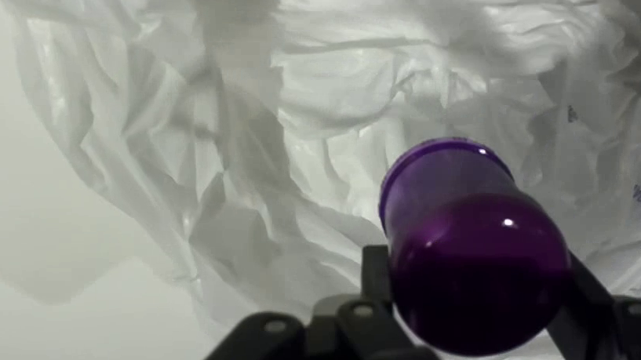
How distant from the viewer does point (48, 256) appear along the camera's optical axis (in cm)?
34.3

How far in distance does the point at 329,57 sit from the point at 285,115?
0.031 meters

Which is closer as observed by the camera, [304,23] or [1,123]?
[304,23]

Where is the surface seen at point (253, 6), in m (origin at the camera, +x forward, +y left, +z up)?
(0.234, 0.026, 0.069)

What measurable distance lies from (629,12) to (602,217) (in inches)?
3.68

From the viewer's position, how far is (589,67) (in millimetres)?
232

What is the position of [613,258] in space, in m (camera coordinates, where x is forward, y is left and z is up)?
(0.269, -0.142, -0.038)

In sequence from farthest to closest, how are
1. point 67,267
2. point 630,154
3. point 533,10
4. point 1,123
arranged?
point 67,267, point 1,123, point 630,154, point 533,10

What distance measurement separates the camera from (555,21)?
0.226 metres

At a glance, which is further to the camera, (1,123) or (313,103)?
(1,123)

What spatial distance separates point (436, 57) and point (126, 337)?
0.879ft

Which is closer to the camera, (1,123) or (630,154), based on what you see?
(630,154)

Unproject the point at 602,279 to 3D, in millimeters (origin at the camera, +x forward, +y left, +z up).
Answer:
(275, -140, -50)

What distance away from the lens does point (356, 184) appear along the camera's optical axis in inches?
9.94

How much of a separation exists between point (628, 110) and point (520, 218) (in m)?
0.144

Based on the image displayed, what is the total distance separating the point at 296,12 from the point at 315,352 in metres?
0.155

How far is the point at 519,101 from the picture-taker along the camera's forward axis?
24.1 centimetres

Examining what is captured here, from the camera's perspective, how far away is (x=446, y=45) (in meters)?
0.232

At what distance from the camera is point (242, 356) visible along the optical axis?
107 millimetres

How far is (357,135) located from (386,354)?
16.4cm

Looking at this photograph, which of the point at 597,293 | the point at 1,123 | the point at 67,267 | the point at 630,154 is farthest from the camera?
the point at 67,267

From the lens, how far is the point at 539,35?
0.749 ft

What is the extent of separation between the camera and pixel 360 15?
23.0 cm
